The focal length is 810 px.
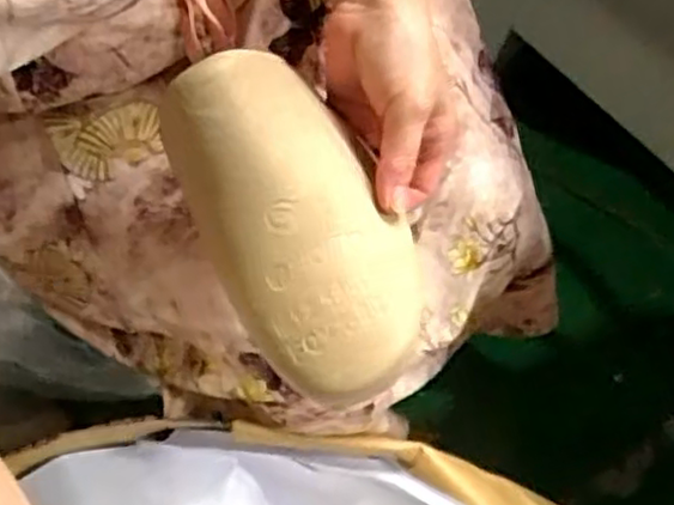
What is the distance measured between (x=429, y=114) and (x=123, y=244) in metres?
0.22

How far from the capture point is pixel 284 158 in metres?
0.41

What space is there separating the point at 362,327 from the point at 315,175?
0.08 metres

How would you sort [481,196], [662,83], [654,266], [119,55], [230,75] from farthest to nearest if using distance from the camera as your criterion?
[654,266]
[662,83]
[481,196]
[119,55]
[230,75]

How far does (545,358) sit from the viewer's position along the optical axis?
110.1 centimetres

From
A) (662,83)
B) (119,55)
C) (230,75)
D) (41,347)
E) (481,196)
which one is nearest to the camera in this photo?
(230,75)

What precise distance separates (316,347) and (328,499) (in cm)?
26.1

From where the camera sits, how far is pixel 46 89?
467 mm

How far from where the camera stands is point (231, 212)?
410 millimetres

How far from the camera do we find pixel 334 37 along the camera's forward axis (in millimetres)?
440

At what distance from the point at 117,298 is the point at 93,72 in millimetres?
159

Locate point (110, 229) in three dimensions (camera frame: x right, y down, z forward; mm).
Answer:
(-145, -15, 513)

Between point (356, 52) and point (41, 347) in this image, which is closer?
point (356, 52)

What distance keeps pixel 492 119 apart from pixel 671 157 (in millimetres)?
395

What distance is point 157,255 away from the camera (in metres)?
0.52

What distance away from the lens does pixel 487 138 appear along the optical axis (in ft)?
1.90

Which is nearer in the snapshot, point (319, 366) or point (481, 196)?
point (319, 366)

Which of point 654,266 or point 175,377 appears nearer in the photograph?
point 175,377

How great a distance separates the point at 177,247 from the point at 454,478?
0.26m

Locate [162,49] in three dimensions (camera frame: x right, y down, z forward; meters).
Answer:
(-0.106, -0.124, 0.484)

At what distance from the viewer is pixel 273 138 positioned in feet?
1.33

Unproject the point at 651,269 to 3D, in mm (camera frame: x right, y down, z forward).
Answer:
(420, 23, 1103)

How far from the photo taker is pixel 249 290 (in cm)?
42.0
